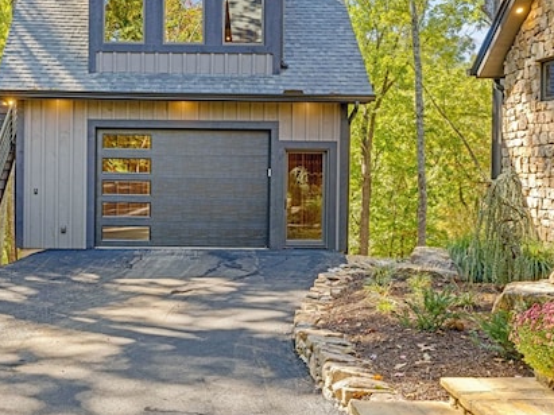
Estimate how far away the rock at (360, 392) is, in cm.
369.3
